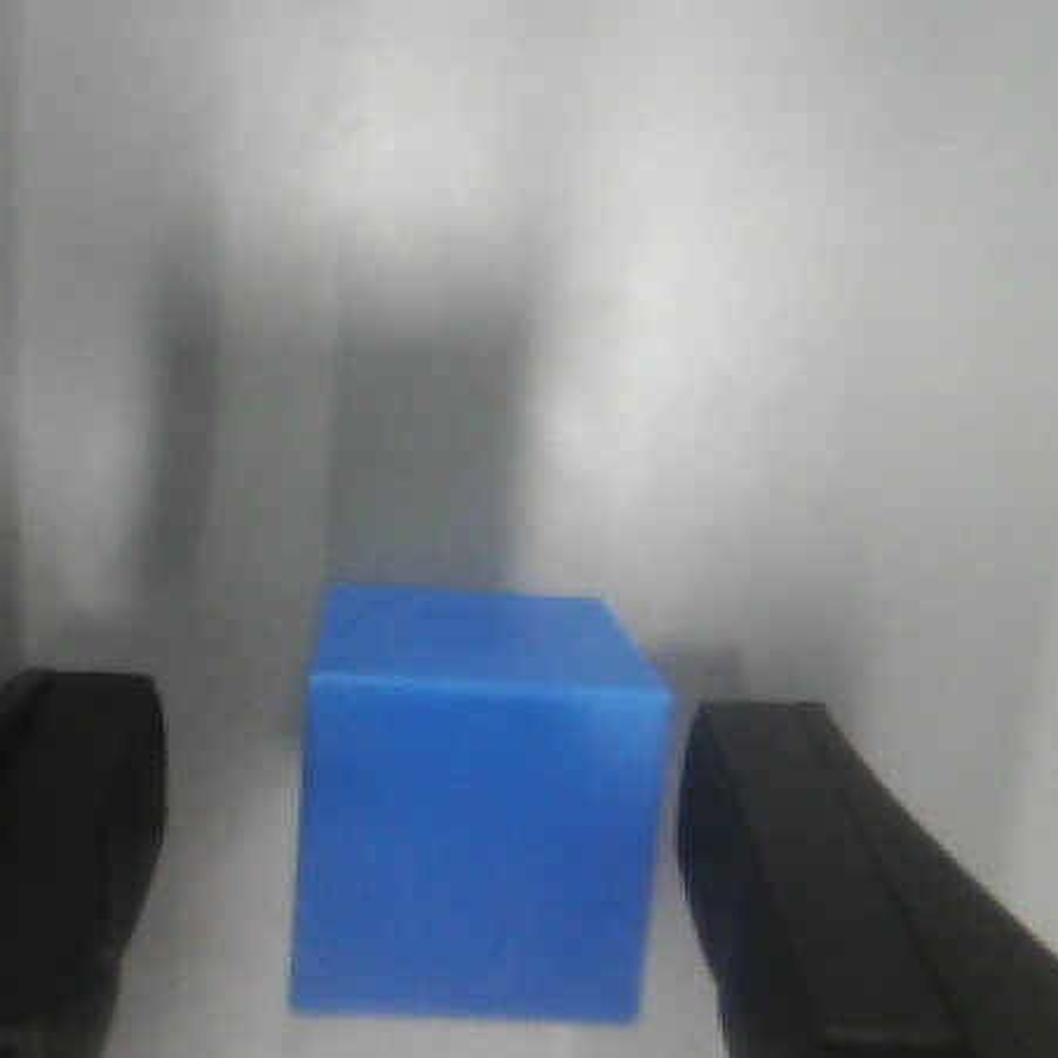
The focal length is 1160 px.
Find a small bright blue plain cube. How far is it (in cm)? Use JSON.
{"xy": [486, 728], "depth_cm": 10.5}
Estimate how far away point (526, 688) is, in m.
0.104
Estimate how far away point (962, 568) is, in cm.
14.3
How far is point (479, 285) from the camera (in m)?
0.133
